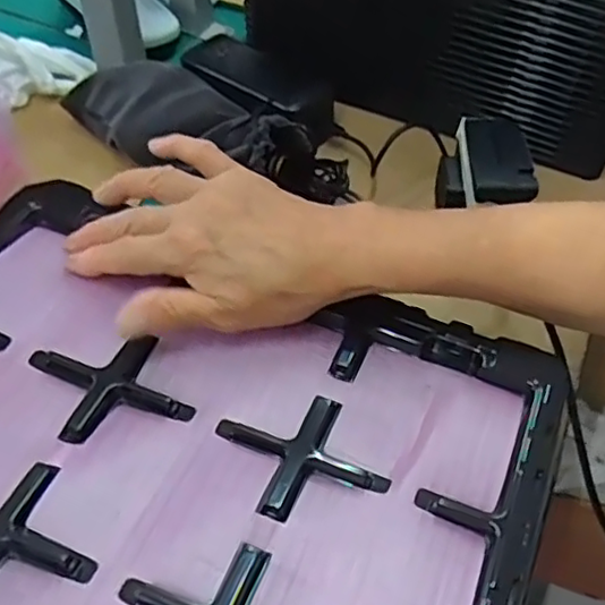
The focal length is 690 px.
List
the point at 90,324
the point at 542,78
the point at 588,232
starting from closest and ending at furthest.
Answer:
the point at 588,232
the point at 90,324
the point at 542,78

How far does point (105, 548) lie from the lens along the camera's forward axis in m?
0.327

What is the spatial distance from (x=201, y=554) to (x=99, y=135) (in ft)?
1.199

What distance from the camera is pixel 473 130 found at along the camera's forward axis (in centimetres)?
49.0

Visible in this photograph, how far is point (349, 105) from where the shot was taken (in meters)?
0.613

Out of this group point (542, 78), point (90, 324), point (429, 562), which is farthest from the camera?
point (542, 78)

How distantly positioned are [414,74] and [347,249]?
28.8 cm

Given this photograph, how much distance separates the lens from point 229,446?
35.3 cm

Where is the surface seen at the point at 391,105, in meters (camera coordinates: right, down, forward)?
(0.082, -0.177, 0.613)

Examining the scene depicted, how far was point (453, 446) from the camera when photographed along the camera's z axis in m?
0.350

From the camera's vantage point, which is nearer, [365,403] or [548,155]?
[365,403]

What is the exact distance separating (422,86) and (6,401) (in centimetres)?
40.7

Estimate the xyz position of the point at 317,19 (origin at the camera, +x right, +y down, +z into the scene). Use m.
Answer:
(0.015, -0.242, 0.591)

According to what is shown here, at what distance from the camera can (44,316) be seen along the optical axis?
0.397m

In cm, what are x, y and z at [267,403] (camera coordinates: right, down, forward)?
(-1.6, 5.2, 36.7)

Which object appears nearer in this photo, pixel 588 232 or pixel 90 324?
pixel 588 232

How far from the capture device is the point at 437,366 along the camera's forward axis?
14.95 inches

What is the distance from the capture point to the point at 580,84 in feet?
1.686

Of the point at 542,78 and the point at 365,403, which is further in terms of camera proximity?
the point at 542,78

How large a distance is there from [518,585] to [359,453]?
97 mm

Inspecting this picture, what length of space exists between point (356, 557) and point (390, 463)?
0.050 meters

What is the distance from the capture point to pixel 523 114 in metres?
0.563

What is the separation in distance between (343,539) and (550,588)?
0.923 ft
